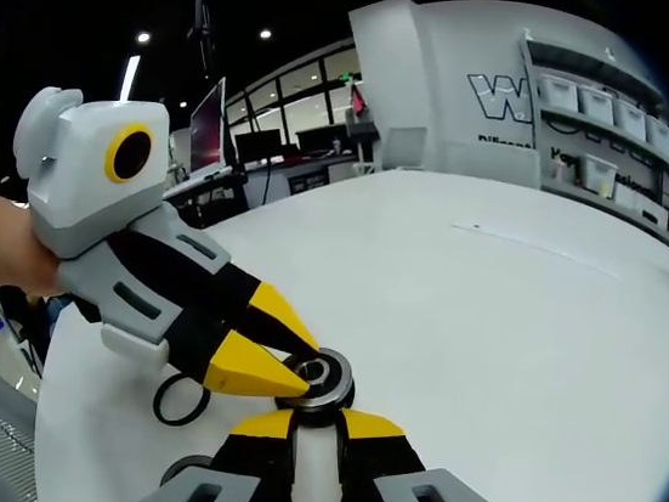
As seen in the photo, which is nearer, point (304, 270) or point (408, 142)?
point (304, 270)

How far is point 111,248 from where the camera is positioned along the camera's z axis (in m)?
0.085

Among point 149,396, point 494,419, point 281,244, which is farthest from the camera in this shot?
point 281,244

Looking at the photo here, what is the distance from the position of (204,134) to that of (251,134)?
1955 millimetres

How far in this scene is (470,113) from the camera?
188.9 cm

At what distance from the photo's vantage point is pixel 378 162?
237.6cm

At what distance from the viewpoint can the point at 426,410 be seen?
0.361ft

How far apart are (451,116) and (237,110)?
157.96 inches

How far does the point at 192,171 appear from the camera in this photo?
2.390 feet

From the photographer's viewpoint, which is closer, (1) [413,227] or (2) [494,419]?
(2) [494,419]

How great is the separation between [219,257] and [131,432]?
131 mm

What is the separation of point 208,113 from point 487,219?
704 mm

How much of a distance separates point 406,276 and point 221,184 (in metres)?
0.541

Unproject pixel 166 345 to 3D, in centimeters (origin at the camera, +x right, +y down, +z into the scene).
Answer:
(-6.3, 3.4, 7.7)

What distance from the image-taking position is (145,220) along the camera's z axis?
0.361 ft

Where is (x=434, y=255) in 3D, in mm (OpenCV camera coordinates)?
(112, 3, 274)

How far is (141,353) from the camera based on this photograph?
0.230 feet

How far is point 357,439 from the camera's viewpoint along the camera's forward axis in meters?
0.069

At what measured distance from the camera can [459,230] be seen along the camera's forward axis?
34.3 cm

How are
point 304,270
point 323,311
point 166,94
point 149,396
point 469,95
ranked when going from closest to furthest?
point 149,396, point 323,311, point 304,270, point 469,95, point 166,94

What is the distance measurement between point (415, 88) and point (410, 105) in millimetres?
179

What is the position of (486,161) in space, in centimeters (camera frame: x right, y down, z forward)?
(63.1, -39.2, 89.5)

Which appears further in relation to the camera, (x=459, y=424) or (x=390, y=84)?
(x=390, y=84)
